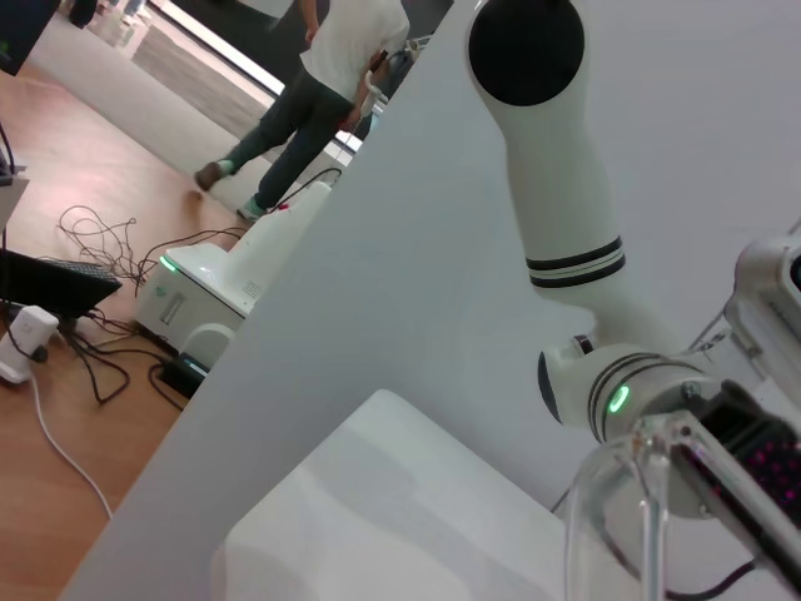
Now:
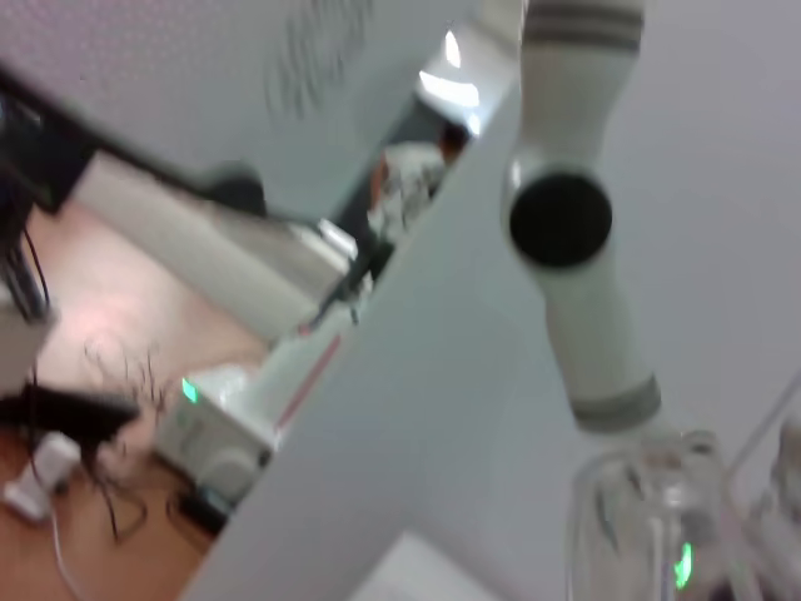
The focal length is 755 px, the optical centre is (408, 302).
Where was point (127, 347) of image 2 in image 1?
[104, 223]
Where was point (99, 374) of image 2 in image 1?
[76, 248]
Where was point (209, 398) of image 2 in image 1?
[188, 270]
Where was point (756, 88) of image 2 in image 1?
out of view
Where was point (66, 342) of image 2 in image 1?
[41, 216]
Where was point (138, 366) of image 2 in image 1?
[116, 242]
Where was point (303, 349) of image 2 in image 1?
[282, 224]
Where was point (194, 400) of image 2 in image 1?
[173, 269]
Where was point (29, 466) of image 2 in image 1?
[6, 335]
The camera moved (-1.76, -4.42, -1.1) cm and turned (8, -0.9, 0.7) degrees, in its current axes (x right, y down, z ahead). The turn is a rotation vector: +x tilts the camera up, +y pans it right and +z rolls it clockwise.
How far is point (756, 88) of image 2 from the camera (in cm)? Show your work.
In image 1: out of view, so can't triangulate
Depth ≈ 71.6 cm
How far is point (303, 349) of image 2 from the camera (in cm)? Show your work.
In image 1: (282, 224)
Lens distortion: small
Corrected for the turn = (282, 224) rotated by (-8, 0.9, -0.7) degrees = (294, 331)
Disparity in y = 331 - 349 = -18 px
Pixels from centre = 331 - 302 = 29 px
Depth = (focal length × move down - pixels from centre × move ahead) / disparity = (755 × (-4.42) - 29 × (-1.1)) / (-18) = (-3337.1 - (-31.9)) / (-18) = -3305.2 / (-18) = 183.6 cm
